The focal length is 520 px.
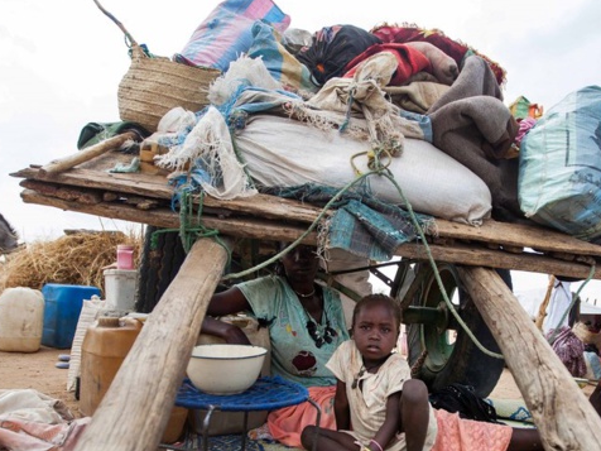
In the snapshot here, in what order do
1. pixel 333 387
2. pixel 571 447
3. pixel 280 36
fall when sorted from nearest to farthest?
pixel 571 447
pixel 333 387
pixel 280 36

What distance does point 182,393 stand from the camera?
1.98 m

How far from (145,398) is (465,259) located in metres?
1.48

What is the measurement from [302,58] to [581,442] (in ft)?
9.31

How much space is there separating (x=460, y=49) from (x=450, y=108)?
1.16m

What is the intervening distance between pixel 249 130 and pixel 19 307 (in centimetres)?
447

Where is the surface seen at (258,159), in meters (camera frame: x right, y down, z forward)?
(-0.18, -0.30, 2.42)

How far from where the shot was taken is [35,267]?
7.72m

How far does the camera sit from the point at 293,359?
2.93 meters

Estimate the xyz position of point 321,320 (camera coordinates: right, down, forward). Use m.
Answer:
(0.13, 0.57, 3.13)

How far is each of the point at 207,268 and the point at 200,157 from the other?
0.50m

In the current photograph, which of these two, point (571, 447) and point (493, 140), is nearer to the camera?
point (571, 447)

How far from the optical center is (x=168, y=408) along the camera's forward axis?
141 cm

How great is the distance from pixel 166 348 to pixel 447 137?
1702 mm

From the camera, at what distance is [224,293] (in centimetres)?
297

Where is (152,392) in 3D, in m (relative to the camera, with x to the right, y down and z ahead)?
(-0.37, 0.43, 1.38)

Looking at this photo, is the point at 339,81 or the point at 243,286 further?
the point at 243,286

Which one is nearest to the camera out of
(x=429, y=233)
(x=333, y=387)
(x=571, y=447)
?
(x=571, y=447)

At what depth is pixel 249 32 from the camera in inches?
153

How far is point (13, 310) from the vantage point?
580cm

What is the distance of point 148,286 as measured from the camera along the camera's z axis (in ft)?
11.3

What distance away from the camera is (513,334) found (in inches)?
73.4

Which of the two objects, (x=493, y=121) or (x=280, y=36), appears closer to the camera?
(x=493, y=121)
